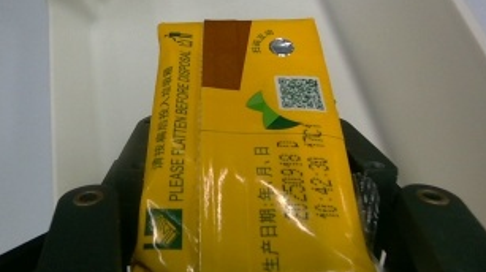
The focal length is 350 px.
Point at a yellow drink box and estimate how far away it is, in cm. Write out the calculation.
Position in the image: (246, 177)
Edges: (146, 169), (349, 169)
Apparent size = 349 − 146 = 203 px
Actual size ≈ 4.4 cm
Distance = focal length × actual size ÷ apparent size = 350 × 4.4 ÷ 203 = 7.6 cm
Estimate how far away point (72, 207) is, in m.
0.067
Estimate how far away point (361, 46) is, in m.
0.220
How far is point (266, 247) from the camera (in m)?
0.066
